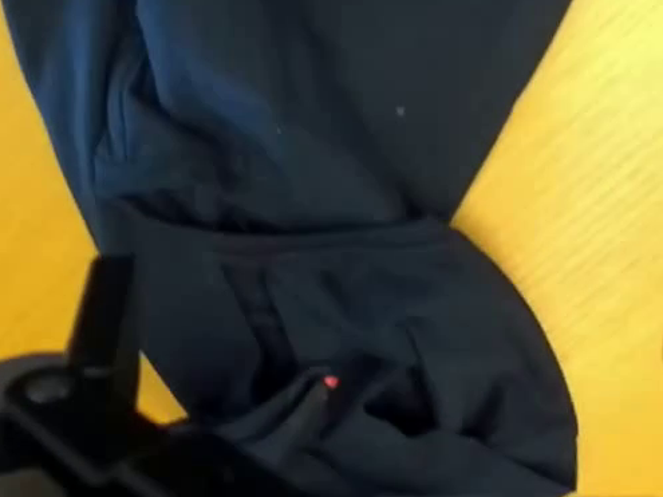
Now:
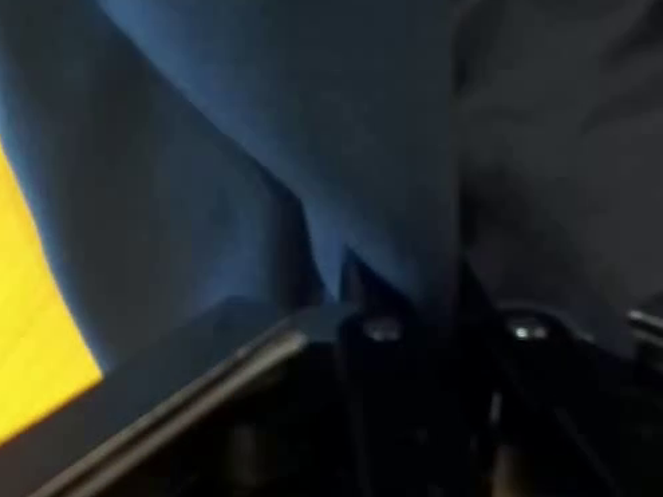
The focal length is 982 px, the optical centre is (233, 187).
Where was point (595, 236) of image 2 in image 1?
out of view
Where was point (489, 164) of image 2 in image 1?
out of view
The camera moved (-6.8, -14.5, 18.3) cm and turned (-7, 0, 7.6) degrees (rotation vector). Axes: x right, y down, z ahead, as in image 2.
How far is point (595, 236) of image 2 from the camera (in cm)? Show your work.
Match in image 1: out of view, so can't triangulate
Depth ≈ 20.5 cm
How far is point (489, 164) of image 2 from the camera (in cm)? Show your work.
Match in image 1: out of view, so can't triangulate
Depth ≈ 19.4 cm
